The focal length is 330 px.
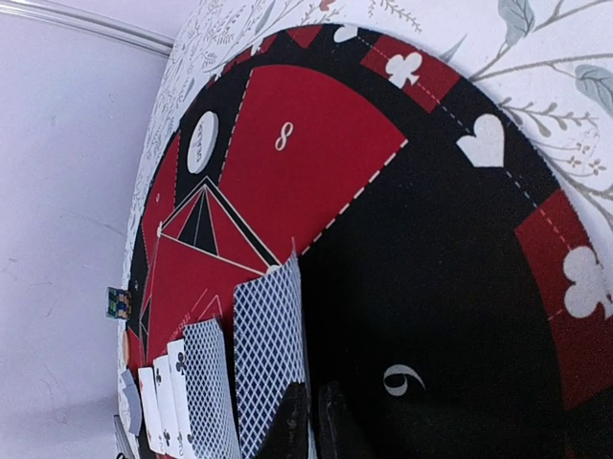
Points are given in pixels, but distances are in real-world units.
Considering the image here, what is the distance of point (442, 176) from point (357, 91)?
0.164 ft

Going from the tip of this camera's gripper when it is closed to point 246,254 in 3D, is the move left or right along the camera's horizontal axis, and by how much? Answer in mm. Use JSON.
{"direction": "left", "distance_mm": 30}

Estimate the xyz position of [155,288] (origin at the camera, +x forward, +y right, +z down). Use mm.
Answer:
(274, -140, 56)

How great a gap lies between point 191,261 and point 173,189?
3.51 inches

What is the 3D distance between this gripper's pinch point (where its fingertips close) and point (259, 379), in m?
0.032

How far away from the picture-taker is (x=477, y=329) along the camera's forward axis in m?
0.068

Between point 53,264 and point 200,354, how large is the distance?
0.462 m

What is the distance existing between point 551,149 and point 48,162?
2.034 ft

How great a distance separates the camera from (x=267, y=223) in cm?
14.3

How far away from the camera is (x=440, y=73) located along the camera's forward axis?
0.085 metres

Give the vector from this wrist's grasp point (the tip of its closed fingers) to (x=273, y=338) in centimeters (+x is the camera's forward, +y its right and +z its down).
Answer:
(2.1, -1.4, -1.2)

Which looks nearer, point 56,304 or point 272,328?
point 272,328

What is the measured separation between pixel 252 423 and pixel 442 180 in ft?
0.375

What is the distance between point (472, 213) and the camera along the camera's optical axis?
7.4cm

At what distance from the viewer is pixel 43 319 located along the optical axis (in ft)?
1.375

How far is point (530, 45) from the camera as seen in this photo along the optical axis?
0.213 feet

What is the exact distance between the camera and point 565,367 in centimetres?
5.0

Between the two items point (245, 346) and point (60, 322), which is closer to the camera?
point (245, 346)

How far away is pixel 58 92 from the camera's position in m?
0.419

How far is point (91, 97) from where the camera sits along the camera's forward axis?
460 millimetres

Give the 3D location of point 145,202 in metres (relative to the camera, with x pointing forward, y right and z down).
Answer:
(0.366, -0.200, -0.031)

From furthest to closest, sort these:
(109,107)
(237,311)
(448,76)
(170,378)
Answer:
(109,107), (170,378), (237,311), (448,76)

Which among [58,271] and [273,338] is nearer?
[273,338]

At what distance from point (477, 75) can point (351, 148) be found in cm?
4.9

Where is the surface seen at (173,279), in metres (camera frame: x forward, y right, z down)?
(0.235, -0.103, 0.040)

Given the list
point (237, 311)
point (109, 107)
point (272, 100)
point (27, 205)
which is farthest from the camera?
point (109, 107)

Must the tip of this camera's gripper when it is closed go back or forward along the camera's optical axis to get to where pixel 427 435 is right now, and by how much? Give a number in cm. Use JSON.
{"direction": "back", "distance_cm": 2.3}
